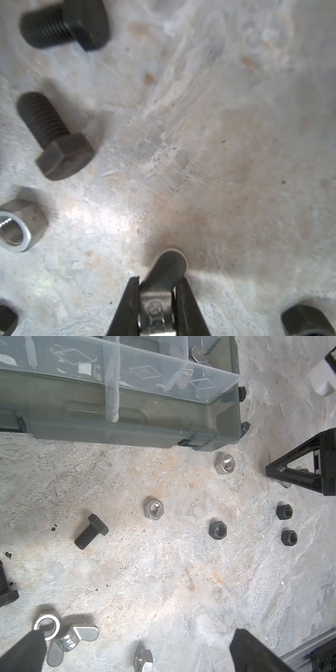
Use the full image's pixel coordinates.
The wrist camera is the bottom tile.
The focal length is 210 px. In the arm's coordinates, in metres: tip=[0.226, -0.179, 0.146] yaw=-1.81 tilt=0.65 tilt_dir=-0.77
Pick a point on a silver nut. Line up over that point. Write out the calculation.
Silver nut: at (143, 658)
Spot straight below the gripper: (89, 581)
Error right in the image ≈ 0.057 m
Error up in the image ≈ -0.079 m
Image right, in the arm's axes = (cos(yaw), sin(yaw)) = (cos(-1.81), sin(-1.81)) = (-0.237, -0.972)
Image up, in the arm's axes = (-sin(yaw), cos(yaw)) = (0.972, -0.237)
Move = error right · image right + error up · image up = 0.057 · (-0.237, -0.972) + (-0.079) · (0.972, -0.237) = (-0.090, -0.037) m
Goal = tip + move = (0.226, -0.179) + (-0.090, -0.037) = (0.136, -0.216) m
Length of the move = √((-0.090)² + (-0.037)²) = 0.097 m
Already lined up (within 0.02 m)? 0.097 ≥ 0.02, so no
